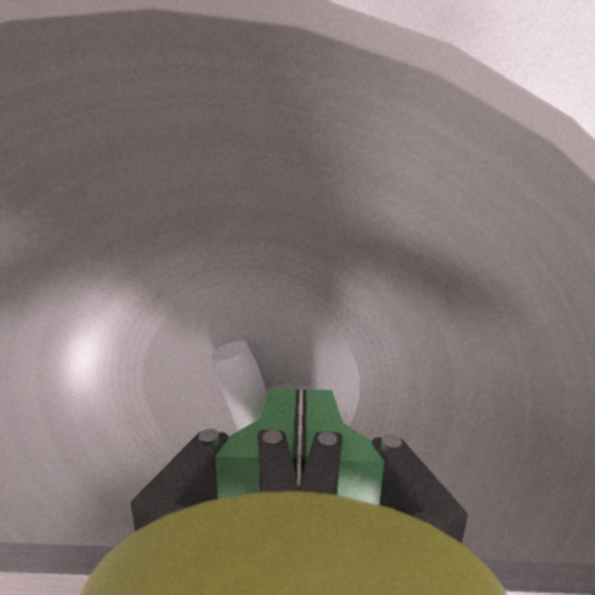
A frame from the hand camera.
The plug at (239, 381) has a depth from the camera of 0.113 m.
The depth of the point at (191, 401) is 0.132 m.
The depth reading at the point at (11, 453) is 0.114 m.
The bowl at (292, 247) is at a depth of 0.107 m.
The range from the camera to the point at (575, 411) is 0.084 m.
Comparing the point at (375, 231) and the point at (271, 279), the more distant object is the point at (271, 279).
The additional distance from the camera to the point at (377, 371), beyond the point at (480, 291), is 0.037 m.
